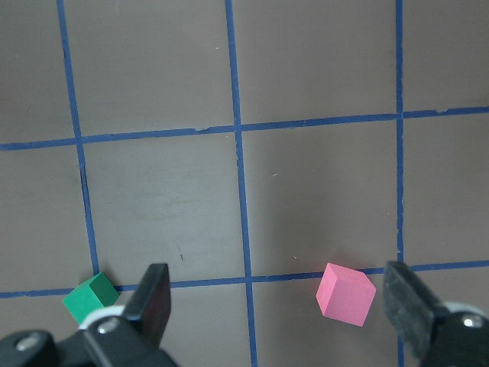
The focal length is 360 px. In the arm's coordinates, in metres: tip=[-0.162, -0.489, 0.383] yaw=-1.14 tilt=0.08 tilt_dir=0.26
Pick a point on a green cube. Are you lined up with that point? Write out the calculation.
Green cube: pixel (95, 293)
Where the gripper would land: (260, 175)
Offset right in the picture ≈ -0.243 m
Offset up in the picture ≈ -0.165 m
Picture right, in the arm's axes = (cos(yaw), sin(yaw)) = (cos(-1.14), sin(-1.14)) = (0.418, -0.909)
Picture up, in the arm's axes = (-sin(yaw), cos(yaw)) = (0.909, 0.418)
Move = offset right × picture right + offset up × picture up = -0.243 × (0.418, -0.909) + (-0.165) × (0.909, 0.418) = (-0.252, 0.152) m
Target = tip + move = (-0.162, -0.489) + (-0.252, 0.152) = (-0.414, -0.337) m
Distance to move = √((-0.252)² + 0.152²) = 0.294 m
Lined up (within 0.02 m)? 0.294 ≥ 0.02, so no
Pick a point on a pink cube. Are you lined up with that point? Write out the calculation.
Pink cube: pixel (345, 293)
Where the gripper would land: (260, 175)
Offset right in the picture ≈ 0.114 m
Offset up in the picture ≈ -0.159 m
Picture right, in the arm's axes = (cos(yaw), sin(yaw)) = (cos(-1.14), sin(-1.14)) = (0.418, -0.909)
Picture up, in the arm's axes = (-sin(yaw), cos(yaw)) = (0.909, 0.418)
Move = offset right × picture right + offset up × picture up = 0.114 × (0.418, -0.909) + (-0.159) × (0.909, 0.418) = (-0.097, -0.170) m
Target = tip + move = (-0.162, -0.489) + (-0.097, -0.170) = (-0.259, -0.659) m
Distance to move = √((-0.097)² + (-0.170)²) = 0.196 m
Lined up (within 0.02 m)? 0.196 ≥ 0.02, so no
